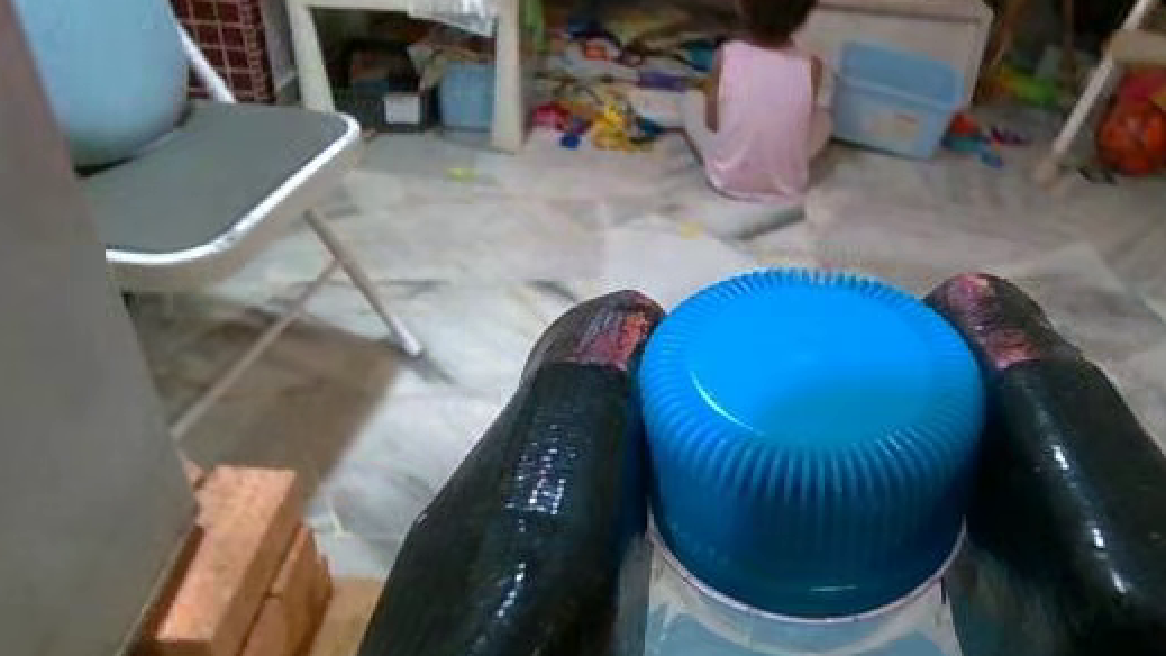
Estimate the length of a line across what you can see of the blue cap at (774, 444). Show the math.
True size ~ 2.6 cm
Edge pixels: (648, 444), (976, 444)
Apparent size = 976 - 648 = 328 px
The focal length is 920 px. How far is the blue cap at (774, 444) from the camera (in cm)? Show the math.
Depth = focal length * true size / apparent size = 920 * 2.6 / 328 = 7.3 cm
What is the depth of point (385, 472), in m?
1.194
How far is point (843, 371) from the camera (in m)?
0.074
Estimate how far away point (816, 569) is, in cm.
6.9
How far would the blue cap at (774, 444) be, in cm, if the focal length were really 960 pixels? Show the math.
Depth = focal length * true size / apparent size = 960 * 2.6 / 328 = 7.6 cm
